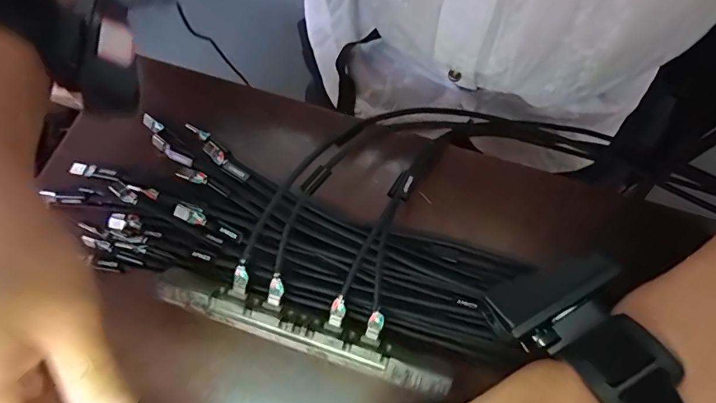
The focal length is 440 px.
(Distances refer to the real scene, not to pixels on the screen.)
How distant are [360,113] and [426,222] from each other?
0.18 meters

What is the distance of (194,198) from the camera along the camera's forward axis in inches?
11.14

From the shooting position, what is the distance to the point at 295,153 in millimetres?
308

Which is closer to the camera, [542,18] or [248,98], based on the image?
[542,18]

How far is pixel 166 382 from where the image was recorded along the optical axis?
26.9 cm

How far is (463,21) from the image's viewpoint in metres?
0.25

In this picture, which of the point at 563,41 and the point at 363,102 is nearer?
the point at 563,41

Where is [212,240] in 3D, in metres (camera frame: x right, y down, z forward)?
(-0.091, 0.024, 0.279)

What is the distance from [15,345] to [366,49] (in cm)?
33.8

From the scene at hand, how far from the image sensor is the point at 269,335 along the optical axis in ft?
0.82

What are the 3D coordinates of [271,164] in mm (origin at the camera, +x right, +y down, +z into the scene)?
(-60, -26, 307)

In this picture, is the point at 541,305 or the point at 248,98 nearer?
the point at 541,305

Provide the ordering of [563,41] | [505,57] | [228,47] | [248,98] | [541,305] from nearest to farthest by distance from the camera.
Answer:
[541,305] < [563,41] < [505,57] < [248,98] < [228,47]

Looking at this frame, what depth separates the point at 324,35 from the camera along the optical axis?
0.45 m

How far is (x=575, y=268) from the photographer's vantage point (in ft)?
0.73

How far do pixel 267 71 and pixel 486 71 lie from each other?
1.51 meters

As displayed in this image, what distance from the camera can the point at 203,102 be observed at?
313 millimetres

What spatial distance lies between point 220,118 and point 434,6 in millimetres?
162

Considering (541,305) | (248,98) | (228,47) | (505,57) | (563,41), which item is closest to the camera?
(541,305)

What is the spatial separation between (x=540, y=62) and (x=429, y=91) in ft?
0.47

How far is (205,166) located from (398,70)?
0.20 m

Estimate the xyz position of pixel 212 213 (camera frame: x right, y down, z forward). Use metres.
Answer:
(-0.090, 0.008, 0.277)

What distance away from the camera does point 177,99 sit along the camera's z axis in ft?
1.03
